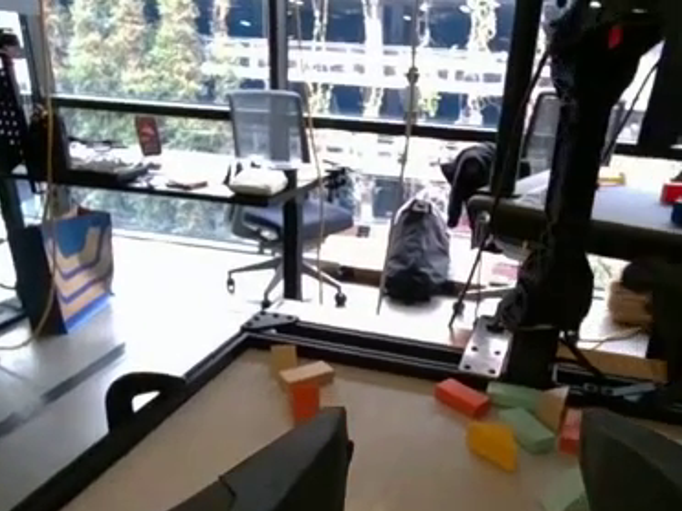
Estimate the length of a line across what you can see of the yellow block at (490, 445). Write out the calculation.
Physical size ≈ 5.1 cm
Endpoints: (468, 443), (517, 449)
Apparent size = sqrt((517 - 468)^2 + (449 - 443)^2) = 49 px
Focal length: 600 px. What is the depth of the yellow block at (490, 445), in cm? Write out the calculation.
Distance from the camera = focal length * physical size / apparent size = 600 * 5.1 / 49 = 62.4 cm
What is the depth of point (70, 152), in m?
2.256
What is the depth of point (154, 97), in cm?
340.1
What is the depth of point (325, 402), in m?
0.673
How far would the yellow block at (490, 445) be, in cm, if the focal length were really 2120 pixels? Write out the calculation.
Distance from the camera = focal length * physical size / apparent size = 2120 * 5.1 / 49 = 220.7 cm
